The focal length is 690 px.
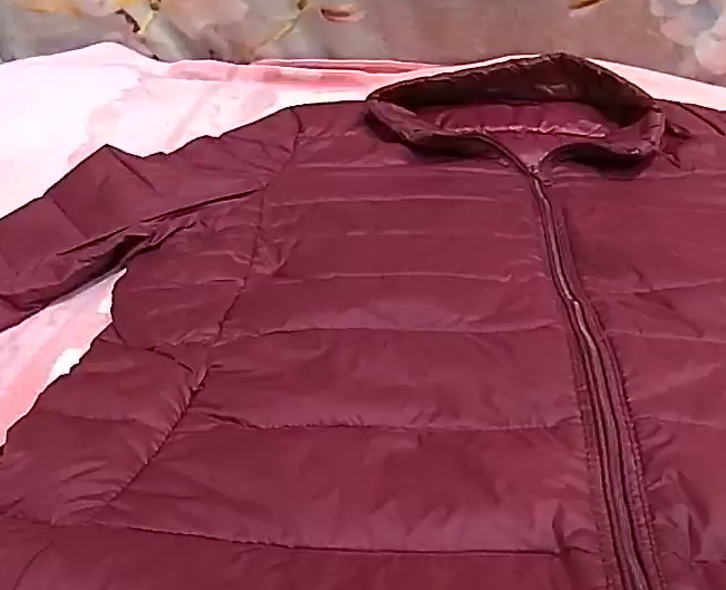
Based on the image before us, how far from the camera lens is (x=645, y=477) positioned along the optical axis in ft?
0.71

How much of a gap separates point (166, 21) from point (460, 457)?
66.9 cm

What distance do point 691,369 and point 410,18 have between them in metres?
0.54

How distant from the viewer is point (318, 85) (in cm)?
72.0

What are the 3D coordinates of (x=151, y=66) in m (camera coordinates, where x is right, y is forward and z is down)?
(-0.232, 0.729, -0.270)

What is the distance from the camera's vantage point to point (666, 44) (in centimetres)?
67.9

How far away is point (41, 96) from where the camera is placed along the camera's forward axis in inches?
24.17

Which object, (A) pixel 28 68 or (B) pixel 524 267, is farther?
(A) pixel 28 68

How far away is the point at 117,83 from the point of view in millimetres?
651

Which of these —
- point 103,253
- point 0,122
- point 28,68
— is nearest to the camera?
point 103,253

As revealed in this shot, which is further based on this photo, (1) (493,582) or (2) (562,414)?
(2) (562,414)

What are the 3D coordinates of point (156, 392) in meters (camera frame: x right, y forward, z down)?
(-0.094, 0.299, 0.042)

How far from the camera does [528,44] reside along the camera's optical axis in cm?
70.2

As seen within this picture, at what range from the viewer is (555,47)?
2.303 ft

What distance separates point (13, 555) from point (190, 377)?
0.403ft

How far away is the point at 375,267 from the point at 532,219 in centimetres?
11.7

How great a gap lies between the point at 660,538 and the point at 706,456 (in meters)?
0.05

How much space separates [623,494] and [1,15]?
80.7cm

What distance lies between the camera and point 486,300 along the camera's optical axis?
1.091 ft

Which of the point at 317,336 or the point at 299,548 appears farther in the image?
the point at 317,336

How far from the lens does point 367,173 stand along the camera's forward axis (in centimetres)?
50.8

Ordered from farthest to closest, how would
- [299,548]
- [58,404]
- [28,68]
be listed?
[28,68]
[58,404]
[299,548]

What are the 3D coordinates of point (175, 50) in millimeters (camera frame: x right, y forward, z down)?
(-209, 749, -295)
